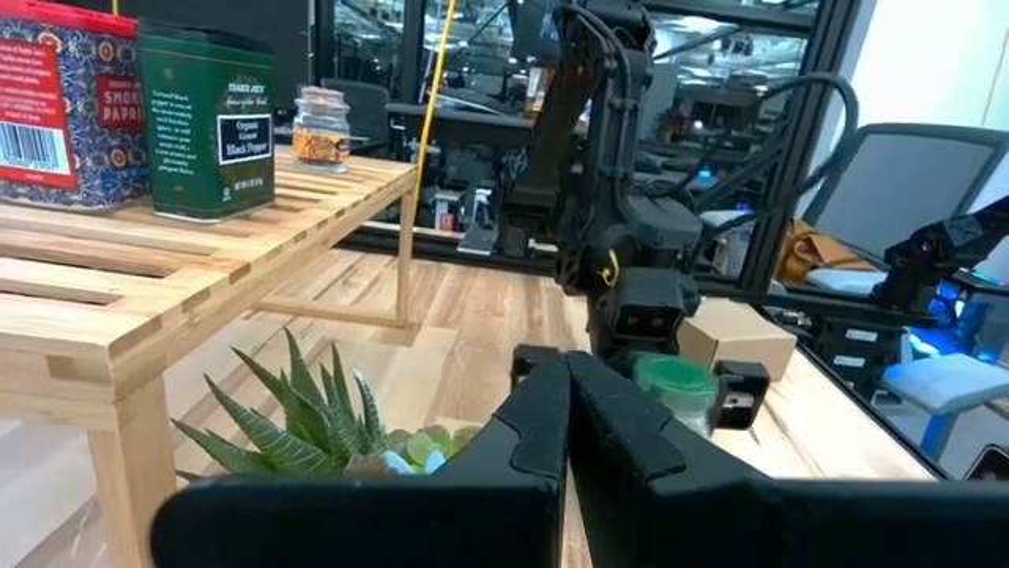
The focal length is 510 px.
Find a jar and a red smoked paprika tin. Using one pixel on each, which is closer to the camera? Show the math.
Jar: at (320, 136), depth ≈ 36.8 cm
Red smoked paprika tin: at (71, 104), depth ≈ 20.4 cm
Compare the depths: 20.4 < 36.8
Answer: red smoked paprika tin
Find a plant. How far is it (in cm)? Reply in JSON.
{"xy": [331, 442], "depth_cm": 20.5}
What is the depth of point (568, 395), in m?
0.082
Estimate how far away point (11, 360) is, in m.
0.129
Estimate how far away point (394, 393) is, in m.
0.426
